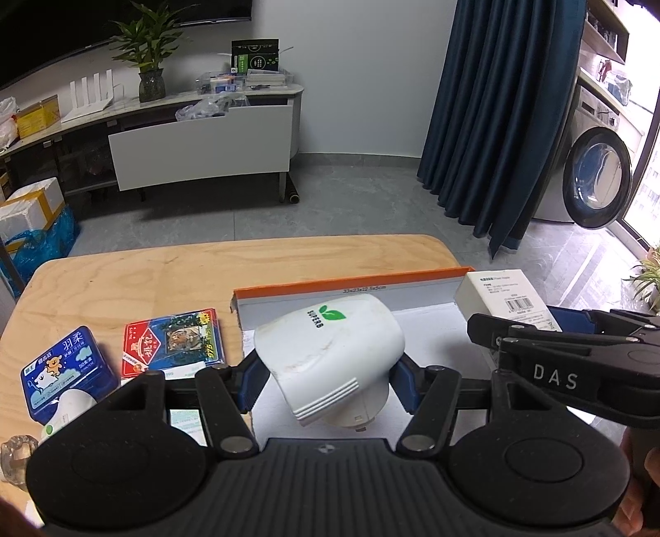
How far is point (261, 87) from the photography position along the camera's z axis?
0.932 meters

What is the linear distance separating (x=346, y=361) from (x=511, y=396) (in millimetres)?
60

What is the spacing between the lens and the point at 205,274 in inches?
12.60

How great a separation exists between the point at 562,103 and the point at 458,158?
566 millimetres

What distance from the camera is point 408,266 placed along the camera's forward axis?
365 millimetres

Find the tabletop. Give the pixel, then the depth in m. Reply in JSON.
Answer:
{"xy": [123, 280], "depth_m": 0.298}

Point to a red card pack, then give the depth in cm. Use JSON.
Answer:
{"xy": [173, 343], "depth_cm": 22.8}

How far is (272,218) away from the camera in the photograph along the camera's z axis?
111.8cm

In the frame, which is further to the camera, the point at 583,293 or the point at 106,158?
the point at 583,293

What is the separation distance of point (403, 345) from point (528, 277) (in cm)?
119.9

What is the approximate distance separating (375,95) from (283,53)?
1.609 feet

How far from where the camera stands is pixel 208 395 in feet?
0.264

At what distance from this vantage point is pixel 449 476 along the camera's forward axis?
49 millimetres

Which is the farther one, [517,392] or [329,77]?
[329,77]

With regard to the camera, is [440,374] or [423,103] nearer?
[440,374]

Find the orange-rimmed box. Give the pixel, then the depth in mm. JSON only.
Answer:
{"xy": [350, 280], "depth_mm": 261}

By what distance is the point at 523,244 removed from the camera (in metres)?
1.220

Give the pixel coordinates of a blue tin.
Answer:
(67, 378)

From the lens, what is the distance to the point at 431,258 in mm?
383

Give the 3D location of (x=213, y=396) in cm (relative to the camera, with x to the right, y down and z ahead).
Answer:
(-3.3, 3.2, 8.0)

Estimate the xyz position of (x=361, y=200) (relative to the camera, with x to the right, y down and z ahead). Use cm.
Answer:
(14.3, -36.1, 130.0)
